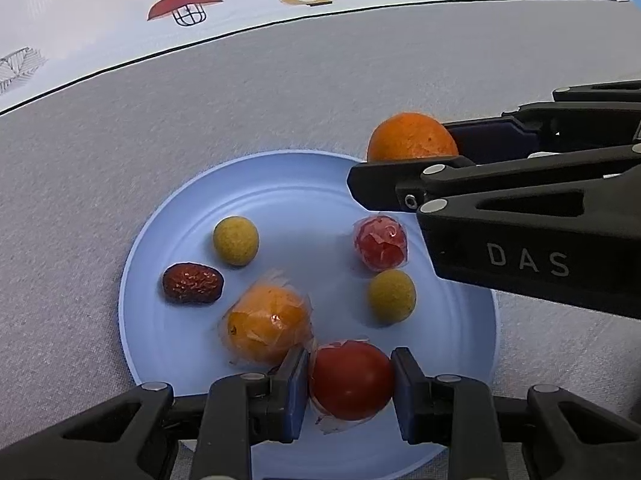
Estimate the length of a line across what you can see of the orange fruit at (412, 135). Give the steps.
Actual span ≈ 3.1 cm
Opposite edges: (370, 138), (448, 133)
Span in the image = √((448 - 370)² + (138 - 133)²) = 78 px
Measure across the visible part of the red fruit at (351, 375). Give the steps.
Actual span ≈ 2.6 cm
Opposite edges: (351, 340), (351, 420)
Span in the image = 420 - 340 = 80 px
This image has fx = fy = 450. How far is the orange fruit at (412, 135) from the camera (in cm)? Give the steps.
Depth = focal length · actual span / span in the image = 450 · 3.1 / 78 = 17.9 cm
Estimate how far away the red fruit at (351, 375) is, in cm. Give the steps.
Depth = focal length · actual span / span in the image = 450 · 2.6 / 80 = 14.6 cm
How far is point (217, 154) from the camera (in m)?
0.300
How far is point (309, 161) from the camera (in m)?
0.282
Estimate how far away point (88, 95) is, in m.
0.309
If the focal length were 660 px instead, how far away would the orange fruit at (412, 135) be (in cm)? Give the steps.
Depth = focal length · actual span / span in the image = 660 · 3.1 / 78 = 26.2 cm
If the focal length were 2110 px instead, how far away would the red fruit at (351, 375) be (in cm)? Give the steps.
Depth = focal length · actual span / span in the image = 2110 · 2.6 / 80 = 68.6 cm
